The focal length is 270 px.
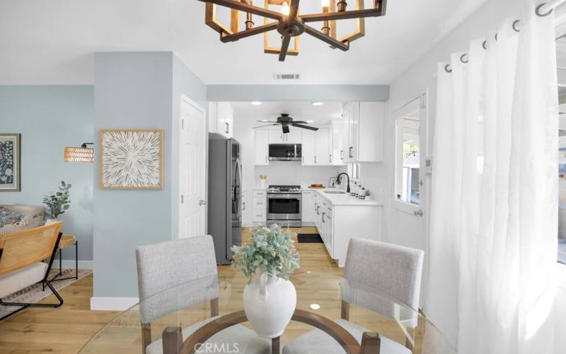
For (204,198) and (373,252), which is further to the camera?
(204,198)

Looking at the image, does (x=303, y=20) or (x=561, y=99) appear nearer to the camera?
(x=303, y=20)

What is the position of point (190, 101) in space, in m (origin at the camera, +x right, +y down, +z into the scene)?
(-1.03, -0.84, 2.97)

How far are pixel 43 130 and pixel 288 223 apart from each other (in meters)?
4.52

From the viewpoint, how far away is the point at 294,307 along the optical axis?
1075 mm

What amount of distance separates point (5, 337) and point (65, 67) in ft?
8.62

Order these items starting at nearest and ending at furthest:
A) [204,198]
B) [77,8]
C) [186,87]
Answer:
[77,8]
[186,87]
[204,198]

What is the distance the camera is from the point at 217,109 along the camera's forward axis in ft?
13.2

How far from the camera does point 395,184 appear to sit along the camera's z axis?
325 cm

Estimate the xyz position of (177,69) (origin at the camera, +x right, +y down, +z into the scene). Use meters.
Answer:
(-1.05, -1.08, 2.67)

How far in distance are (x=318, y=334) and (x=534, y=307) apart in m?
1.02

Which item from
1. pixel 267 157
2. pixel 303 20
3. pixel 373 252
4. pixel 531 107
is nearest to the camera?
pixel 303 20

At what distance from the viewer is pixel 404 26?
2.07 meters

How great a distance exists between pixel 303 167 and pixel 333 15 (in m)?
5.88

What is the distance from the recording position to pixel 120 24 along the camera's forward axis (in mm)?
2099

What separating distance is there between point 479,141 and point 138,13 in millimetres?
2545

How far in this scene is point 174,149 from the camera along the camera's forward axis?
8.75 ft

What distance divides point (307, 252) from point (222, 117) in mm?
2555

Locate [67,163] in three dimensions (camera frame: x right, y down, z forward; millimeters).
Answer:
(-2870, -177, 3556)

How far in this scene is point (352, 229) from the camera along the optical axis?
143 inches

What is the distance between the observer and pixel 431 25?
2.05 m

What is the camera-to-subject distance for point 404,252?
1.48 meters

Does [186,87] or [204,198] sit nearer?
[186,87]
